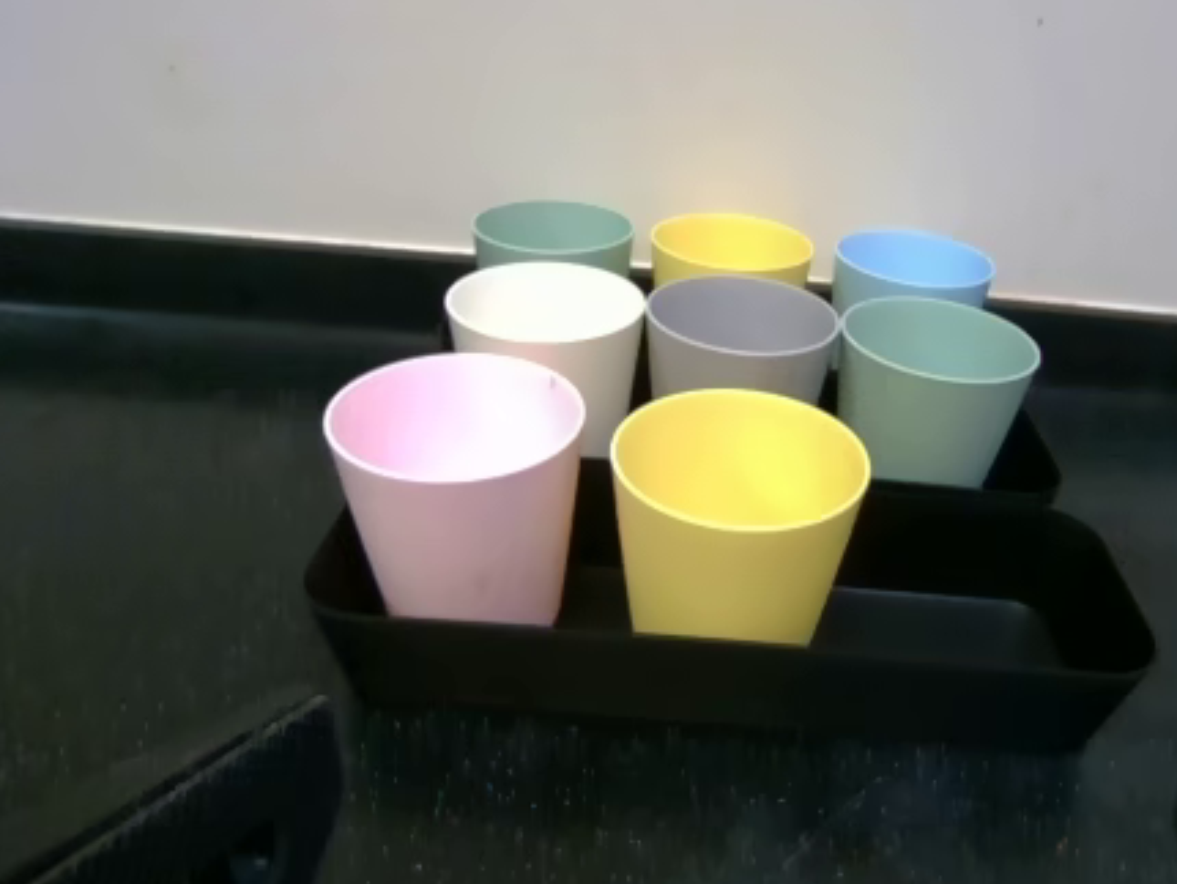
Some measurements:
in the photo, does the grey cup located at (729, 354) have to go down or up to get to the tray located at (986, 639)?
down
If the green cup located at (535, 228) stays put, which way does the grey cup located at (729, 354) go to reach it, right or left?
left
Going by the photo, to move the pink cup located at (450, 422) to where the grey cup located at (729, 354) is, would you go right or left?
right
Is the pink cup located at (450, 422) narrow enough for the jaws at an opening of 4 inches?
yes
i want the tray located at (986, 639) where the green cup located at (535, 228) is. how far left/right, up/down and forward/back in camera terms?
7.3 inches left, 7.0 inches up and 3.3 inches forward
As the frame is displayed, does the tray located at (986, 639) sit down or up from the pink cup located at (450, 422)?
down
